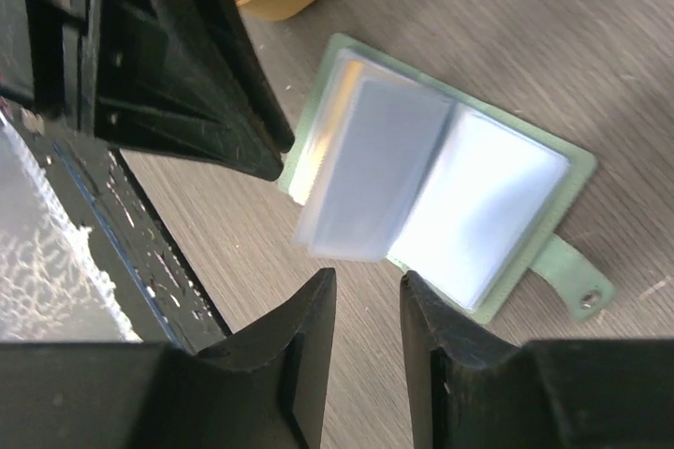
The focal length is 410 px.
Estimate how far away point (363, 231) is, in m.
0.217
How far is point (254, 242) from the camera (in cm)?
30.1
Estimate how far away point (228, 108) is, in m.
0.167
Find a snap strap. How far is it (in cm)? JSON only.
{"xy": [580, 284], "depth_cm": 20.2}
